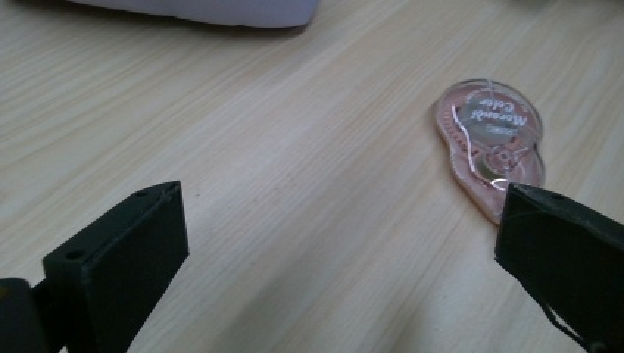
What's the range from the camera to the surface at column 267, row 214 in mm? Answer: around 142 millimetres
What is the distance between the surface at column 245, row 297 and the surface at column 462, row 106, measured point to point in mm? Answer: around 140 millimetres
Could you check which is nearer to the camera, the surface at column 245, row 297 or the surface at column 599, row 240? Answer: the surface at column 599, row 240
90 millimetres — is the surface at column 222, row 119 closer than that to the camera? Answer: nope
Depth to the surface at column 309, row 209, please. Measure in mm. Answer: around 144 millimetres
Next: the surface at column 320, row 56 or the surface at column 462, row 106, which is closer to the camera? Answer: the surface at column 462, row 106
How far are the surface at column 267, row 214 and the surface at column 222, row 119 from each other in mm? Answer: around 61 millimetres
